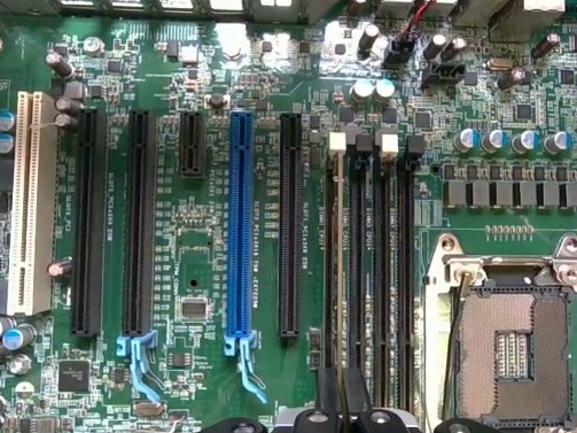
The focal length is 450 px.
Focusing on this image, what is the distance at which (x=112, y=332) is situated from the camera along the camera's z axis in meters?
0.19

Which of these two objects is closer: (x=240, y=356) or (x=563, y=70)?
(x=240, y=356)

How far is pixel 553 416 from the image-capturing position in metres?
0.19

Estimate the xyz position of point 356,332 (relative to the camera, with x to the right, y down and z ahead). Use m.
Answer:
(0.029, 0.049, 0.190)

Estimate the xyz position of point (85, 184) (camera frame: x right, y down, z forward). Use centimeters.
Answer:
(-8.3, -1.3, 18.8)

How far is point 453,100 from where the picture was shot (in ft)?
0.65

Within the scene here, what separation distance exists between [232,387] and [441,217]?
0.11 meters

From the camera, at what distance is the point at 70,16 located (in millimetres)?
198

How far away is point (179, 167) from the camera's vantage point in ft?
0.62

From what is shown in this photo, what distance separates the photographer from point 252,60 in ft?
0.65

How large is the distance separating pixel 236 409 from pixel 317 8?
176 millimetres

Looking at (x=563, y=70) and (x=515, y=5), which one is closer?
(x=515, y=5)

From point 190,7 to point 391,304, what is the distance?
0.497ft

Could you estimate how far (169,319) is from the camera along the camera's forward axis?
0.19 metres

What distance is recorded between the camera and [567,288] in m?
0.19

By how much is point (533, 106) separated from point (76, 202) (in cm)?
20.4

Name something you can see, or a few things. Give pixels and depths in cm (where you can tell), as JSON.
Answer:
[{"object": "open CPU socket", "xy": [513, 349], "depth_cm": 19.1}, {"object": "white slot latches", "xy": [338, 141], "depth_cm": 17.6}, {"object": "ram", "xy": [337, 276]}]
